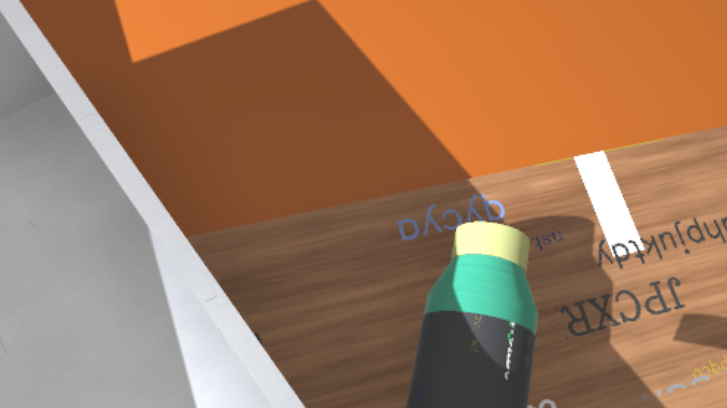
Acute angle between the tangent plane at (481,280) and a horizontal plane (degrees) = 28
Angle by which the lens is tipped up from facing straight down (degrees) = 22
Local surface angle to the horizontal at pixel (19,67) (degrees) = 90
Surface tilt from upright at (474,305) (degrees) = 73
